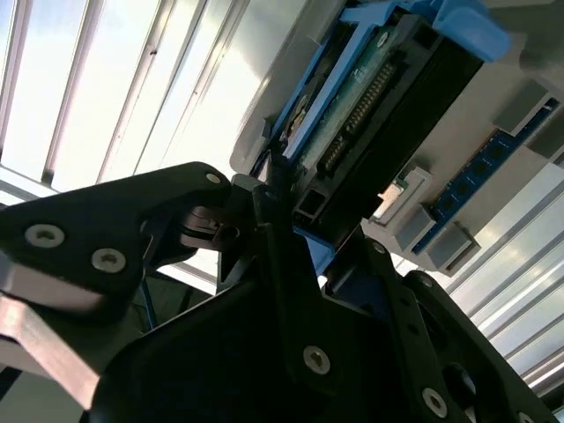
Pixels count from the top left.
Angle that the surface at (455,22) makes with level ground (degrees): 11 deg
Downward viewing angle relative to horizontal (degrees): 60 deg
